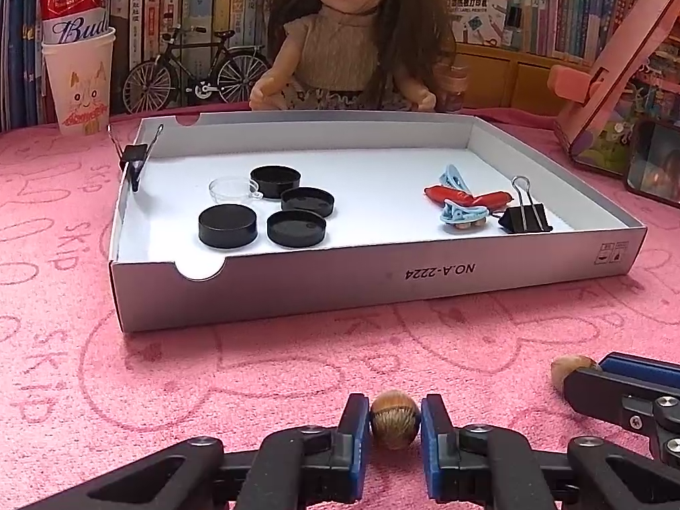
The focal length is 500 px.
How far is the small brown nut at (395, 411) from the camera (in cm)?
16.1
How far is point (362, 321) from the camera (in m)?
0.224
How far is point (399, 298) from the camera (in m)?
0.237
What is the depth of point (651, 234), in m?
0.374
